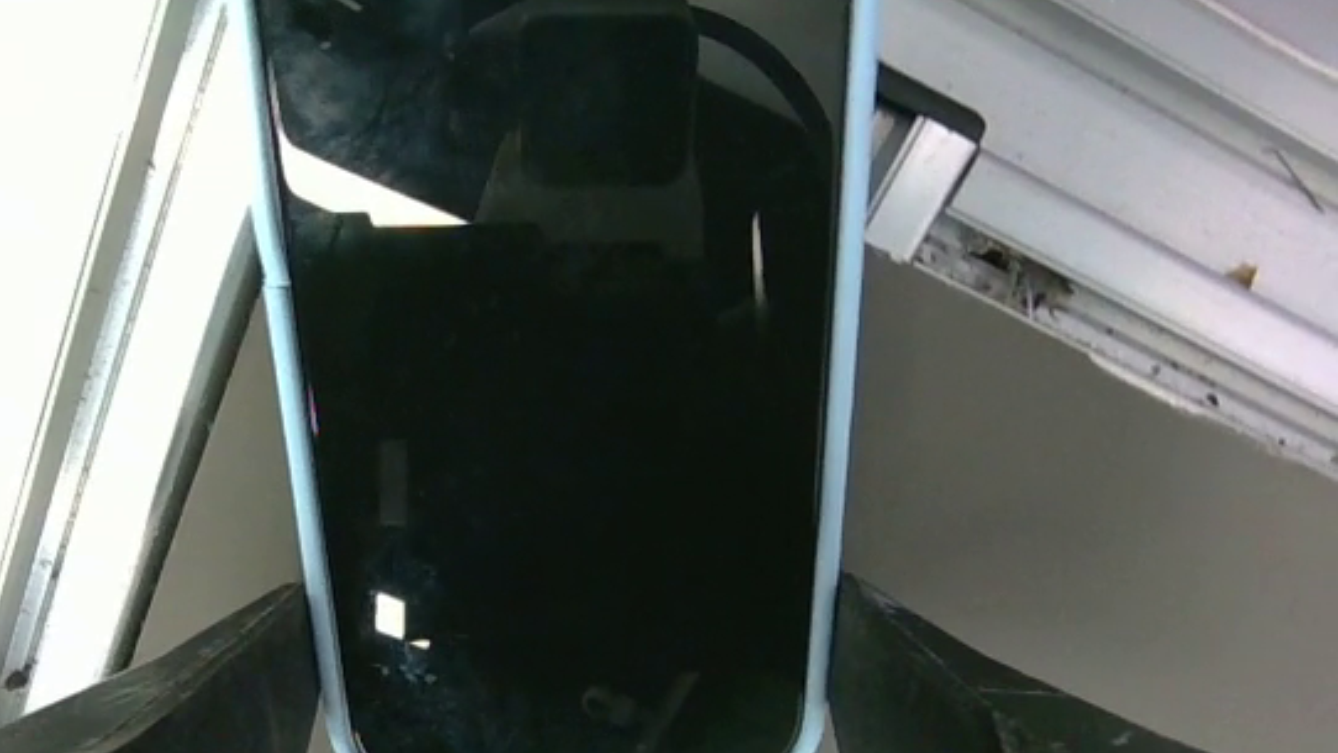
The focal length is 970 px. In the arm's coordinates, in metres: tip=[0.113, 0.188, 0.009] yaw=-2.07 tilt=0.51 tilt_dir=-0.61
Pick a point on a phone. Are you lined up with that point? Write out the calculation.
Phone: pixel (561, 378)
Spot straight below the gripper: (566, 602)
Error right in the picture ≈ -0.001 m
Error up in the picture ≈ 0.038 m
Picture right, in the arm's axes = (cos(yaw), sin(yaw)) = (cos(-2.07), sin(-2.07)) = (-0.479, -0.878)
Picture up, in the arm's axes = (-sin(yaw), cos(yaw)) = (0.878, -0.479)
Move = error right × picture right + error up × picture up = -0.001 × (-0.479, -0.878) + 0.038 × (0.878, -0.479) = (0.034, -0.017) m
New position = tip + move = (0.113, 0.188) + (0.034, -0.017) = (0.147, 0.171) m
Distance to move = √(0.034² + (-0.017)²) = 0.038 m
Lined up (within 0.02 m)? 0.038 ≥ 0.02, so no
